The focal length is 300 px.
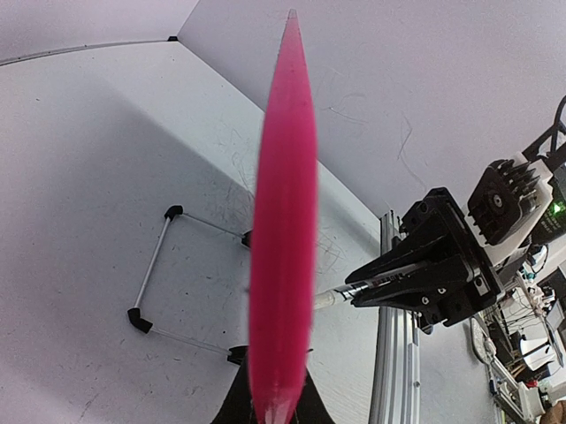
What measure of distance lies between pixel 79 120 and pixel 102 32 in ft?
0.887

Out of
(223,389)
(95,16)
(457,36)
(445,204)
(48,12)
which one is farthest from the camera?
(457,36)

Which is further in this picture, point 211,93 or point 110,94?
point 211,93

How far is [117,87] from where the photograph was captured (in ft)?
1.364

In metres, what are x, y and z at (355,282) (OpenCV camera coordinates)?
(0.052, 0.049, 0.188)

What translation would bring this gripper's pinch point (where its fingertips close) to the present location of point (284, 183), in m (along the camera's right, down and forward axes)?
(0.001, -0.056, -0.036)

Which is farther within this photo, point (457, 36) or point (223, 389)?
point (457, 36)

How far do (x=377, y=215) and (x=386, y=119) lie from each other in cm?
25.3

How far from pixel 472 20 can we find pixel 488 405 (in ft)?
3.117

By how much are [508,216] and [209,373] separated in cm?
27.0

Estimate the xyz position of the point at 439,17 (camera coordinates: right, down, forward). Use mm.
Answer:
(365, -424, 513)

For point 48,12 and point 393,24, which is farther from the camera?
point 393,24

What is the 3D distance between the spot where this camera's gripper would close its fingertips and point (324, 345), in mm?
303

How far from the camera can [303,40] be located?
630 millimetres

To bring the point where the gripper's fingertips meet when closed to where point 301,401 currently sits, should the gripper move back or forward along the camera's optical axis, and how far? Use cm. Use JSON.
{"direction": "back", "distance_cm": 3.1}

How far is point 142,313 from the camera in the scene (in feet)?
0.807

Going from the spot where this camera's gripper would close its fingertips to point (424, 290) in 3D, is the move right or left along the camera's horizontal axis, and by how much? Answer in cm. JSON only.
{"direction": "right", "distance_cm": 9.9}

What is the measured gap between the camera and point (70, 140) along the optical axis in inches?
11.81

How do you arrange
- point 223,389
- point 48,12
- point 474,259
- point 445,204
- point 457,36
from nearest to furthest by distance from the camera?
point 474,259, point 445,204, point 223,389, point 48,12, point 457,36

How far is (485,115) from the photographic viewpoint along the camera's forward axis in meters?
0.575

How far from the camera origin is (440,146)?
643 mm

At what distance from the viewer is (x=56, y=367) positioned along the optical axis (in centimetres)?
16.5

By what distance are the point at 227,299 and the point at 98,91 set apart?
35.8cm

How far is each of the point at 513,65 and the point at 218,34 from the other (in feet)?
2.397

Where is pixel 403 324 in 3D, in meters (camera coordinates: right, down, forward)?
(0.235, 0.216, 0.490)

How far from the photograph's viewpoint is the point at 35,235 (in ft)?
0.705

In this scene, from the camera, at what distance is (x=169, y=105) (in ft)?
1.554
